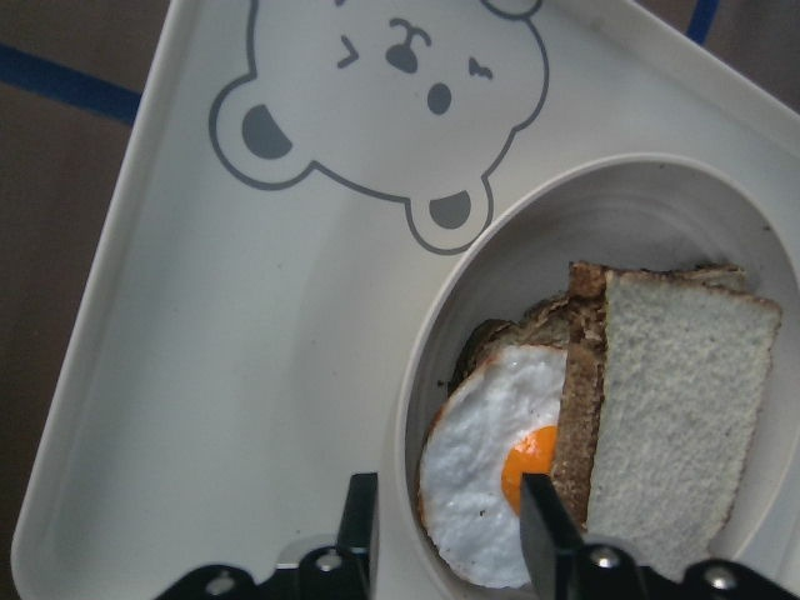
[request] how far to the fried egg from the fingertips
In inches, please.
[reply] Around 2.0 inches
[request] how do i move the hand so it points straight at the bread at pixel [668, 359], left/right and up/down
In inches, please.
[reply] 3.2 inches right, then 1.2 inches up
[request] The bread at pixel [668, 359] — how far ahead of the fingertips along the approach axis, in inches?
[reply] Around 2.1 inches
